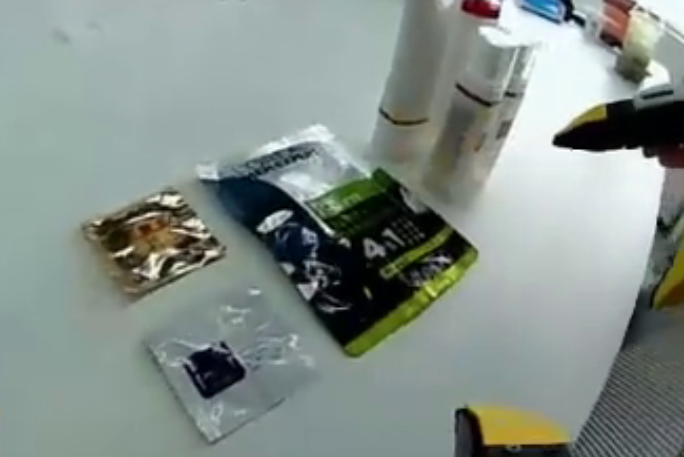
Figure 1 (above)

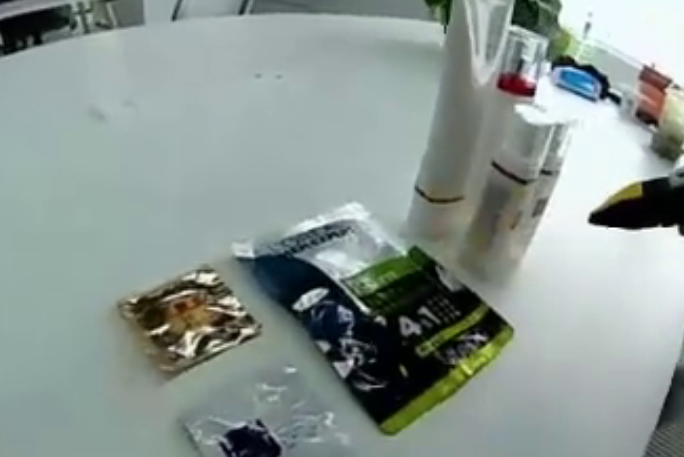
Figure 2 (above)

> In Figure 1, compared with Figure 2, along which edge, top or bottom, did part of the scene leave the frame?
top
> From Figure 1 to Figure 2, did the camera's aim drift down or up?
up
